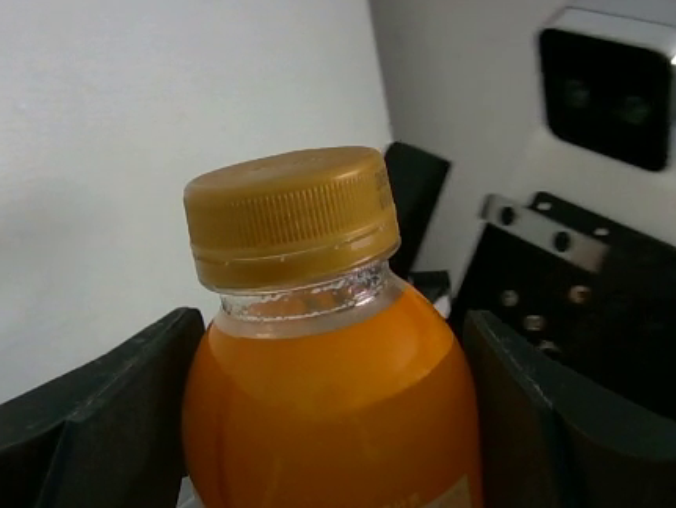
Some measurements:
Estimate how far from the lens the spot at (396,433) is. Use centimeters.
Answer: 10.2 cm
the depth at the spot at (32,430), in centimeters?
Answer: 7.9 cm
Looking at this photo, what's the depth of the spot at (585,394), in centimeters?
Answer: 9.0 cm
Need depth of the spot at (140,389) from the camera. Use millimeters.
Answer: 108 mm
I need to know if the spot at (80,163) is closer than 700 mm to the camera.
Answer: Yes
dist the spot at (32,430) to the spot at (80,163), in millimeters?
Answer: 254 mm
